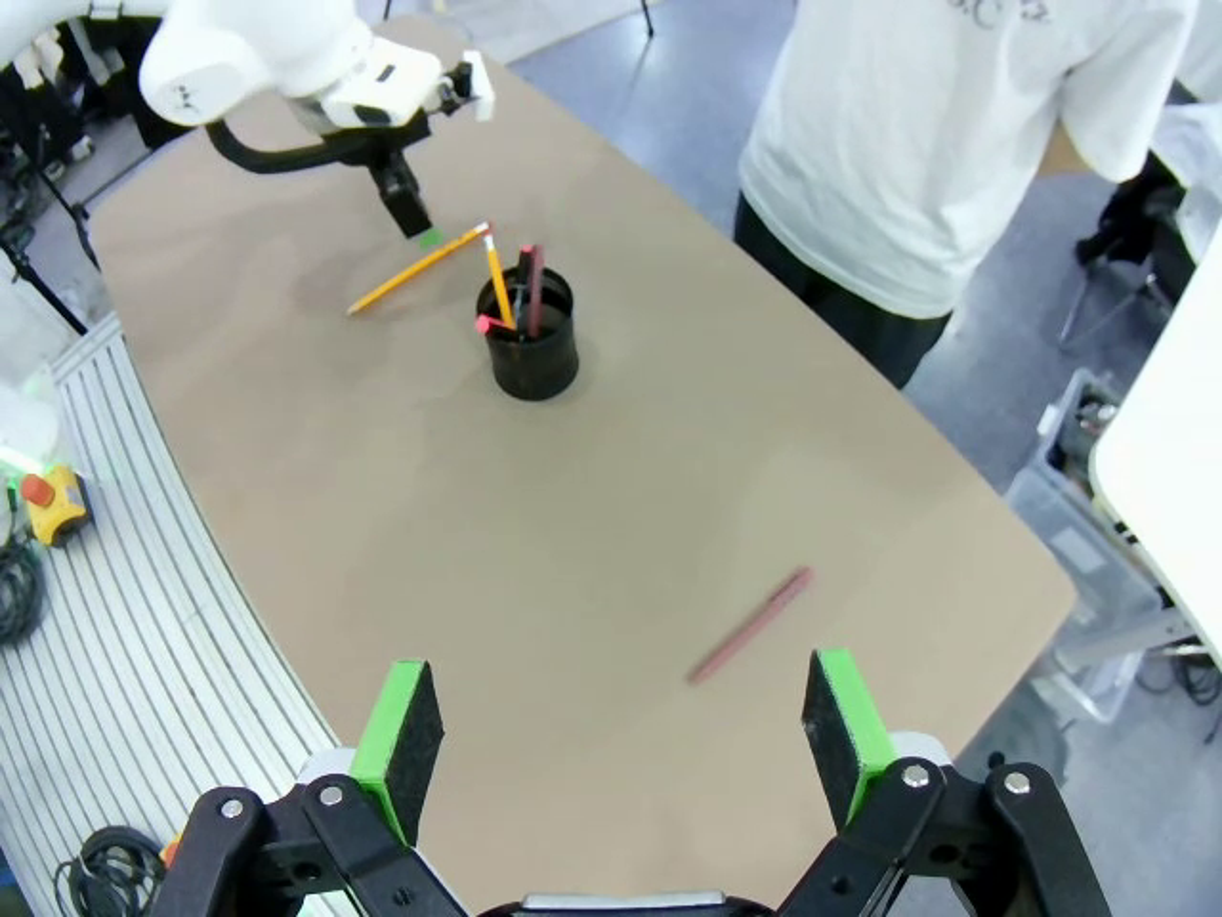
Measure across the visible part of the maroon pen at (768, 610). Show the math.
Real span ≈ 13.9 cm
Endpoints: (692, 683), (810, 571)
Span in pixels = √((810 − 692)² + (683 − 571)²) = 163 px
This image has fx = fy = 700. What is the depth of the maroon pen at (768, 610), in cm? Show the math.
Distance from the camera = focal length × real span / span in pixels = 700 × 13.9 / 163 = 59.7 cm
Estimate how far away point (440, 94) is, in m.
0.509
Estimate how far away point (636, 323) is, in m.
0.671
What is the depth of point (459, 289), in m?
0.689
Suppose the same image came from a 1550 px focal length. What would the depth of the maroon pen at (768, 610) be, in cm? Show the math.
Distance from the camera = focal length × real span / span in pixels = 1550 × 13.9 / 163 = 132.2 cm
